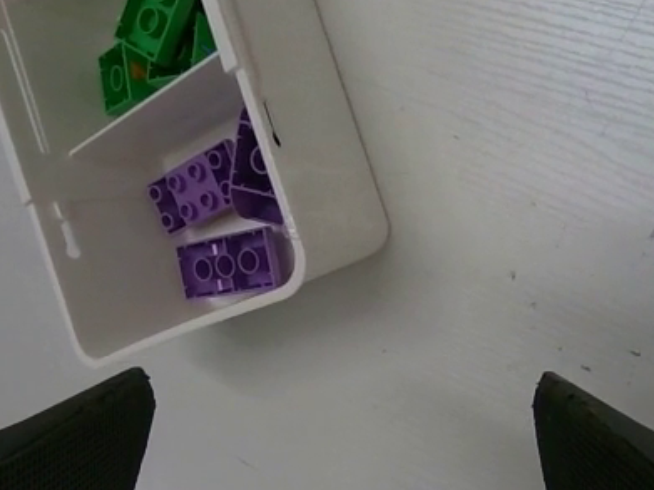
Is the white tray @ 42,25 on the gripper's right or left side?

left

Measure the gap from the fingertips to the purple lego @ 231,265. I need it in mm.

215mm

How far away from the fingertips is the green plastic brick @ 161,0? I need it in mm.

245mm

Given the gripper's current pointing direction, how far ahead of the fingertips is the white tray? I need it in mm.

248mm

